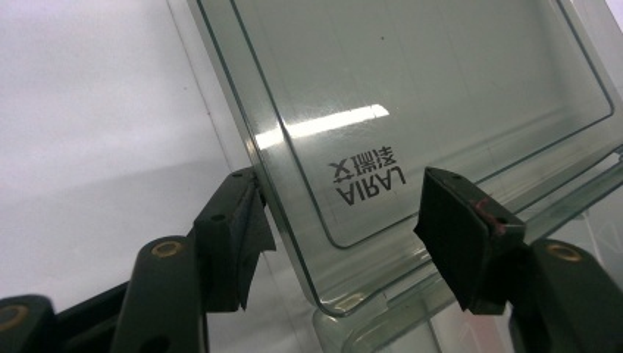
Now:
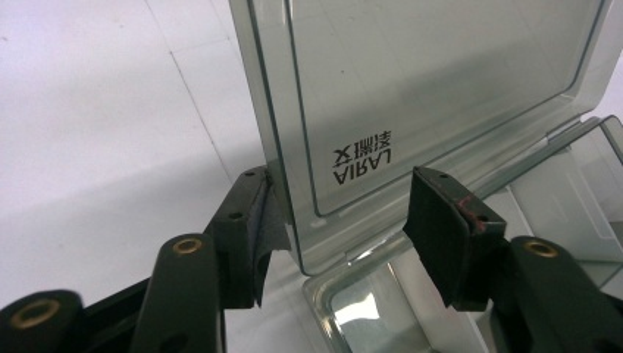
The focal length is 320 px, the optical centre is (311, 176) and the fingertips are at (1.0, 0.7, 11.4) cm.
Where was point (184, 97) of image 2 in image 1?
[175, 46]
